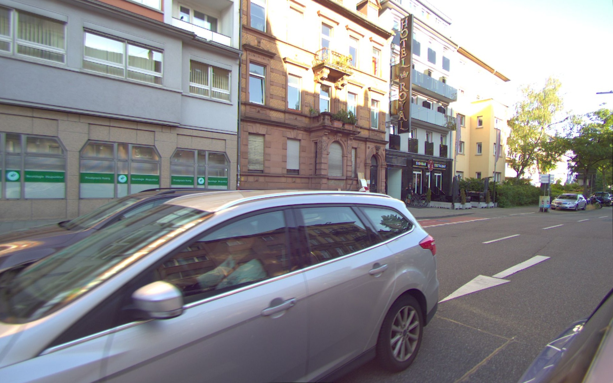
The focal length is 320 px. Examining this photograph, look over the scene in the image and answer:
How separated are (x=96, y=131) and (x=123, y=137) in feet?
3.13

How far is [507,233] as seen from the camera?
1111 cm

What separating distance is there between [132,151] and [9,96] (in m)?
4.33

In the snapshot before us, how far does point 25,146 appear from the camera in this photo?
11.4 metres

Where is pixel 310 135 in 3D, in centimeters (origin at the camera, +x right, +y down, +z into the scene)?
(53, -319, 1998)

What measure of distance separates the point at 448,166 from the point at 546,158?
1020 centimetres

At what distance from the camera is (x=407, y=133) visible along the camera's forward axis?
26.9 metres

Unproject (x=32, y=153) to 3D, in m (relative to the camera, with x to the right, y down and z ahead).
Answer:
(-9.85, -1.21, 11.55)

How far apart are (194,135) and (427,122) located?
21.1 m

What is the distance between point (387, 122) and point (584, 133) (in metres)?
20.6

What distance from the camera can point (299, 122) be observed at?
19.3 m

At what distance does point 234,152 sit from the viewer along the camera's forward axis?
54.4 ft

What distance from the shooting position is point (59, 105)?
1168 cm

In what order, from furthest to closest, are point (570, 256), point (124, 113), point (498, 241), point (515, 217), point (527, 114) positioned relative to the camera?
point (527, 114) > point (515, 217) > point (124, 113) > point (498, 241) > point (570, 256)

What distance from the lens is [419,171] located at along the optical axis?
28.3 m

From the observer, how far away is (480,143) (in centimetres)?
3830

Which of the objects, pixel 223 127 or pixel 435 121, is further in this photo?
pixel 435 121

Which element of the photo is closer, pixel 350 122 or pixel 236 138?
pixel 236 138

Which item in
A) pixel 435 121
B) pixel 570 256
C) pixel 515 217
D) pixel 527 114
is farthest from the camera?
pixel 527 114

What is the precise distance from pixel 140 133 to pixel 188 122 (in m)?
2.16

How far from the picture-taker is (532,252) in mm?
7638

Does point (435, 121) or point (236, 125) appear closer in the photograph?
point (236, 125)

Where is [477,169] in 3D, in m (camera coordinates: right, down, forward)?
(18.91, -1.84, 34.15)
